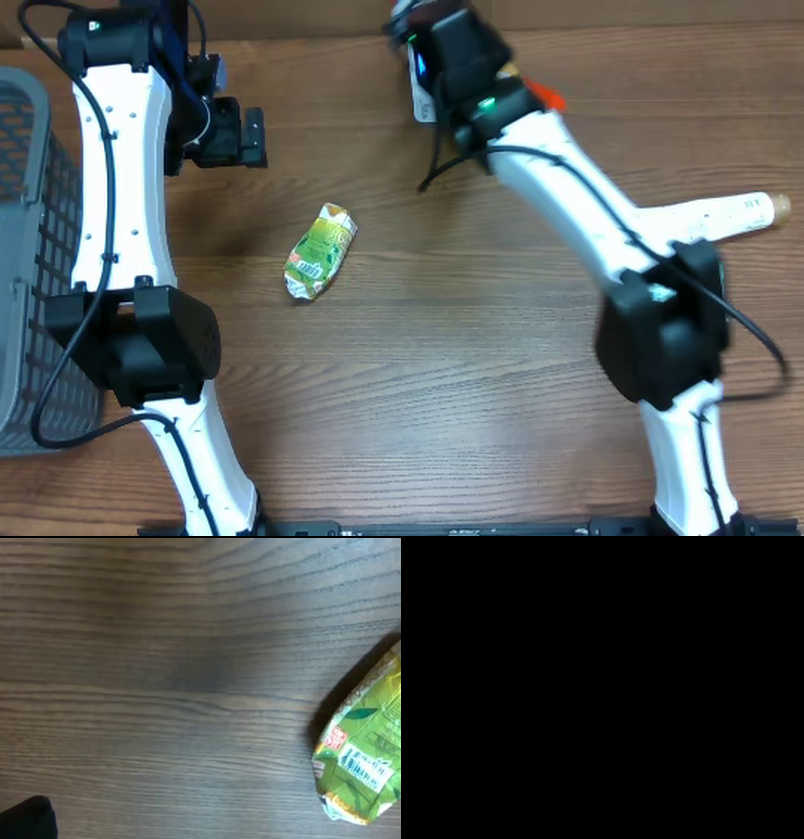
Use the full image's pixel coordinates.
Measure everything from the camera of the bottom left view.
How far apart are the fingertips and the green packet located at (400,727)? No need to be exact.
about 173 mm
